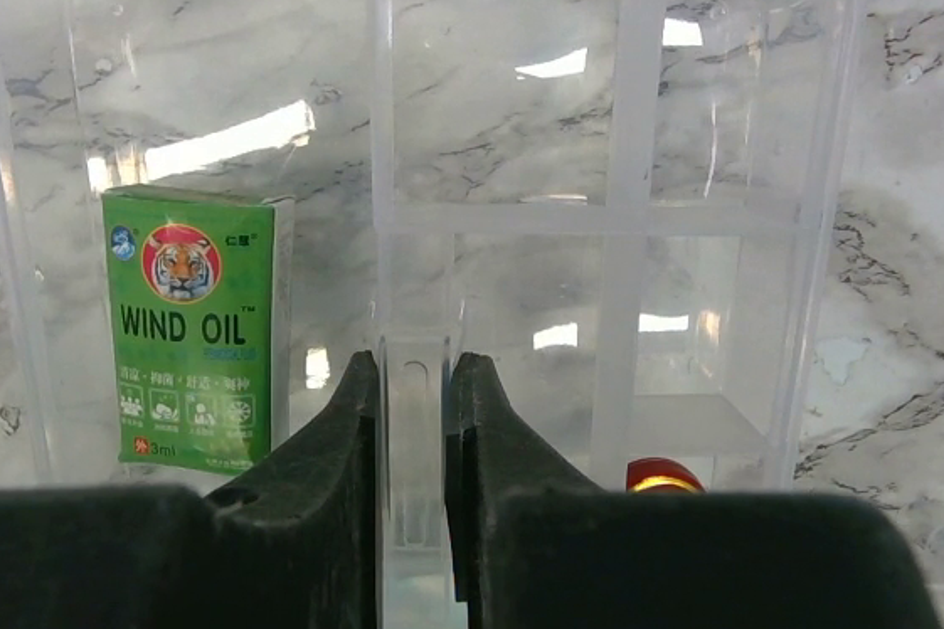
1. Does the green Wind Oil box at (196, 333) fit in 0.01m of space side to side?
No.
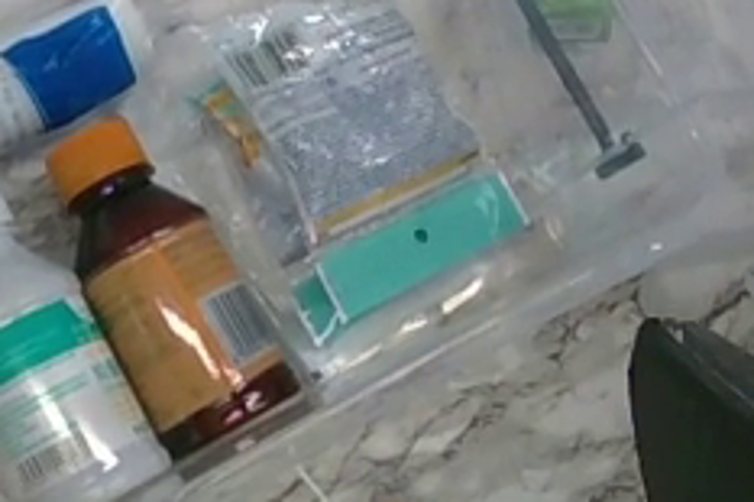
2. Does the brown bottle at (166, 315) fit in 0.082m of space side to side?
Yes.
